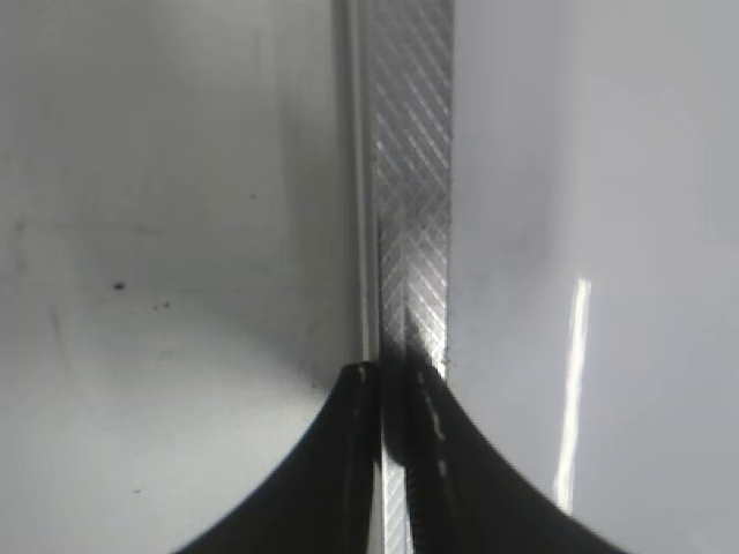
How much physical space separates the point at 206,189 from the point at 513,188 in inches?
2.77

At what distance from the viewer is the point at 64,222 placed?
11.6 cm

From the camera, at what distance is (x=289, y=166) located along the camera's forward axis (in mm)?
124

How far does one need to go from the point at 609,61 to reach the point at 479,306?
0.211ft

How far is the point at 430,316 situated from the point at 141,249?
0.206 ft

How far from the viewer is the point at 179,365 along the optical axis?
131 mm

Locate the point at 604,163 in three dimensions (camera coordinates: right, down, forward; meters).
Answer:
(0.057, -0.023, 0.140)

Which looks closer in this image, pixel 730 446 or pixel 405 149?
pixel 405 149

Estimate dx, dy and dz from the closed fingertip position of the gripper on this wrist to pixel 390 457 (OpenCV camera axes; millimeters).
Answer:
(2, 7, 1)

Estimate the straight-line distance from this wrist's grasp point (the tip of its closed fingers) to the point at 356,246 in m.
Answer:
0.041

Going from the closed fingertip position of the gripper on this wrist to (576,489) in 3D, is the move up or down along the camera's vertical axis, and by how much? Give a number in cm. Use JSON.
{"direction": "down", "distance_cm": 3.3}

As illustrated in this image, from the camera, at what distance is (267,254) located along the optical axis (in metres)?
0.128

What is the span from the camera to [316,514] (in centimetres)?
6.9

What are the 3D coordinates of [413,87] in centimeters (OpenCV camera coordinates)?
(0.8, -3.2, 10.7)

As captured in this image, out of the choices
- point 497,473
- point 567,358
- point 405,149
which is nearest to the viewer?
point 497,473

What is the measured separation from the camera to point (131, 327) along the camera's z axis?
0.126 m

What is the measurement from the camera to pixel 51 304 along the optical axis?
0.120 meters

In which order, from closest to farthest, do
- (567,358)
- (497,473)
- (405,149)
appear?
(497,473) → (405,149) → (567,358)

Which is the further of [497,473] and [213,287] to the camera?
[213,287]

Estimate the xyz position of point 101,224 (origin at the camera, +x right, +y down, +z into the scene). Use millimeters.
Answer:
(-55, -7, 118)

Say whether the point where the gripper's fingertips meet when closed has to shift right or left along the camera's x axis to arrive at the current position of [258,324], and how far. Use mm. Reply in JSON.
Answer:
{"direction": "left", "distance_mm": 29}

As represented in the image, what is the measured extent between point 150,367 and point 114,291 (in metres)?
0.020

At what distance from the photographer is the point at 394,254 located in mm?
112

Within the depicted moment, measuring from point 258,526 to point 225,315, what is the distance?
70mm

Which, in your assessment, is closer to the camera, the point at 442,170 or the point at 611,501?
the point at 442,170

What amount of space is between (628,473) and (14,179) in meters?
0.177

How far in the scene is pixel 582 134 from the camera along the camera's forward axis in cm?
13.6
